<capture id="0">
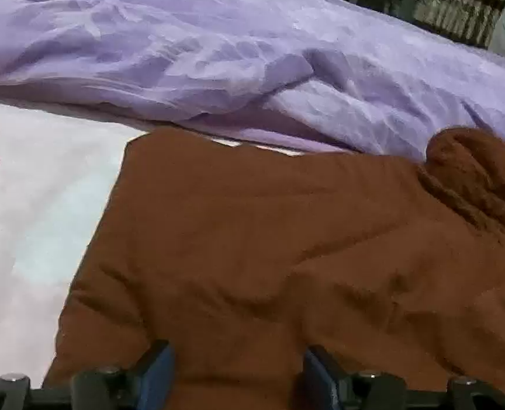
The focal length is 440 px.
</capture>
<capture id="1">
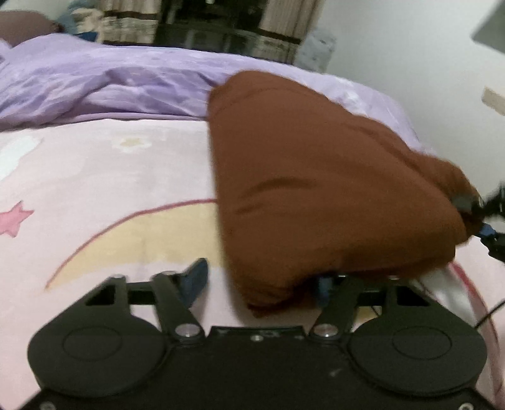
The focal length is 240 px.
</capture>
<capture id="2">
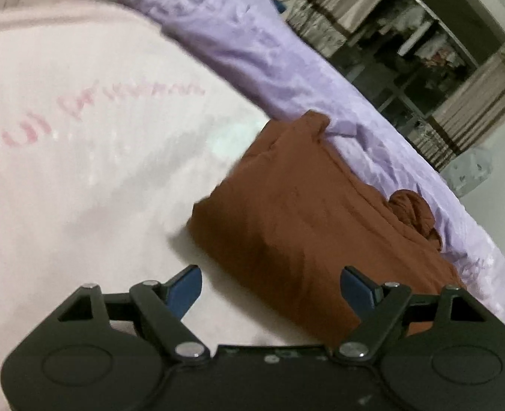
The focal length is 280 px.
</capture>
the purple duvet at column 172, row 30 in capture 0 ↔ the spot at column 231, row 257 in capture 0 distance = 300 mm
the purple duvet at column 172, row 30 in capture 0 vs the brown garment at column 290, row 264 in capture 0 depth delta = 205 mm
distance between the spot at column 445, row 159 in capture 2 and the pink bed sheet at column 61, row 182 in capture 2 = 2821 mm
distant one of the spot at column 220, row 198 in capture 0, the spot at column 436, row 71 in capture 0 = The spot at column 436, row 71 in capture 0
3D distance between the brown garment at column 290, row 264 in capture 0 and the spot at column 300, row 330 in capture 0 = 38 mm
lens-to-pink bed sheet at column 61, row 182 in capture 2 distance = 143 mm
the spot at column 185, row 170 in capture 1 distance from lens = 260 mm
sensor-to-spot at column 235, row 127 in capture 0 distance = 389 mm
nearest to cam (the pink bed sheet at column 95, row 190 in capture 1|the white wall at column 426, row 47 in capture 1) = The pink bed sheet
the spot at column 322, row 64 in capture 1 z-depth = 2051 mm
